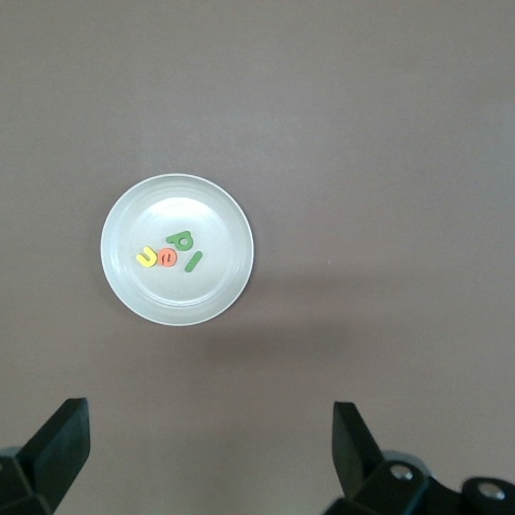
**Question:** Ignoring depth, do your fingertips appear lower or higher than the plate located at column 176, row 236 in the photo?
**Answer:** The fingertips are lower in the photo.

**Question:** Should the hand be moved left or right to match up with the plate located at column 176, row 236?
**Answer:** Left, no doubt.

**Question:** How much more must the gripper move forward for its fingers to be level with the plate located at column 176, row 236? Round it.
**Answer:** Roughly 16 inches.

